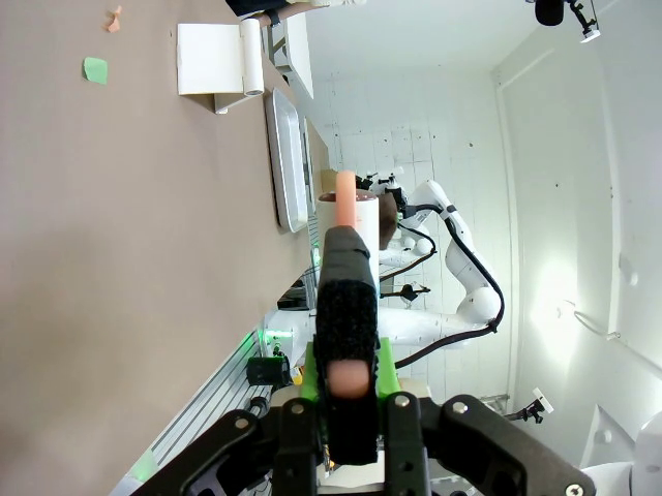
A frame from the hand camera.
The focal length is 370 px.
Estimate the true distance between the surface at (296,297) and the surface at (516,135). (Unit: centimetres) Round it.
Roughly 299 cm in a straight line.

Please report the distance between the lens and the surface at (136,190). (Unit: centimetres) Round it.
31 cm or so.

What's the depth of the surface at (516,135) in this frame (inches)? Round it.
It's 141 in away.

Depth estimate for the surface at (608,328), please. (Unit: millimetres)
Depth: 2331 mm.

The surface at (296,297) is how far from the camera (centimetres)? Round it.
I'd say 243 cm.

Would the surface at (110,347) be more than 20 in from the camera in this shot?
No.

